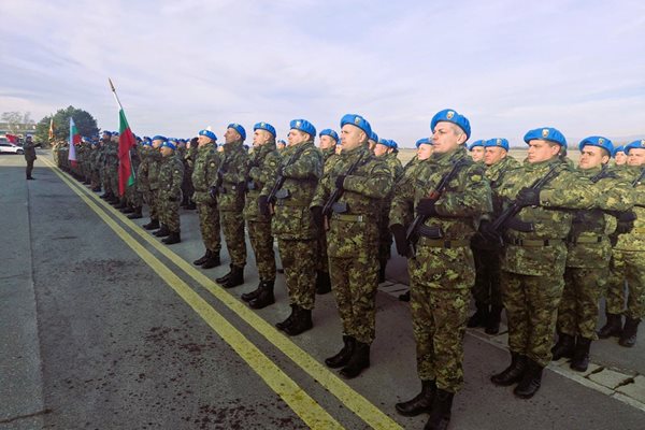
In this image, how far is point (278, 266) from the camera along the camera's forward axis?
251 inches

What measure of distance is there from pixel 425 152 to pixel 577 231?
160 cm

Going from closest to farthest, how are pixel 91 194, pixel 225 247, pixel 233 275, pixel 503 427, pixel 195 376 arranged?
pixel 503 427 → pixel 195 376 → pixel 233 275 → pixel 225 247 → pixel 91 194

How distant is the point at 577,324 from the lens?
3.49m

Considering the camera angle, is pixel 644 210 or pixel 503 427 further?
pixel 644 210

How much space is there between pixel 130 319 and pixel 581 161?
16.3ft

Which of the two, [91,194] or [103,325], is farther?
[91,194]

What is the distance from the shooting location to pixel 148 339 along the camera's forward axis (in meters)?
3.67

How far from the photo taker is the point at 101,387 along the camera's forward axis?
289 cm

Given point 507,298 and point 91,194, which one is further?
point 91,194

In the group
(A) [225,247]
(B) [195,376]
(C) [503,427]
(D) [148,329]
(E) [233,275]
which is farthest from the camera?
(A) [225,247]

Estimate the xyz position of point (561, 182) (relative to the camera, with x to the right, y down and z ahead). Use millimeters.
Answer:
(1763, -242, 2975)

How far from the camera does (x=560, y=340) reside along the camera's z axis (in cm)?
362

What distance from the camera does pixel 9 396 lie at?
273 cm

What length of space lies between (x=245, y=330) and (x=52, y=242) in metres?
5.13

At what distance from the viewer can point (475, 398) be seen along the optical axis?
2918mm

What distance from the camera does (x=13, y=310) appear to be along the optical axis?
4.14 meters

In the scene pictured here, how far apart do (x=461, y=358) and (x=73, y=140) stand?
1909 cm

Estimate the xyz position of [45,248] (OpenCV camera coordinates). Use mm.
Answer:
(-4541, 556, 6621)

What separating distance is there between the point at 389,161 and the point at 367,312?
423 centimetres

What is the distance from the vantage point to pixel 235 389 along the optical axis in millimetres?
2922

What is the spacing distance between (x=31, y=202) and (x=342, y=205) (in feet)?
37.8

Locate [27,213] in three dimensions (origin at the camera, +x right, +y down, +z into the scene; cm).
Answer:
(-705, -4, 965)
